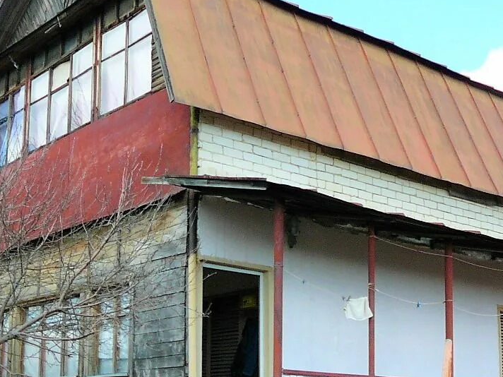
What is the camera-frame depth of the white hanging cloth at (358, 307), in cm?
987.5
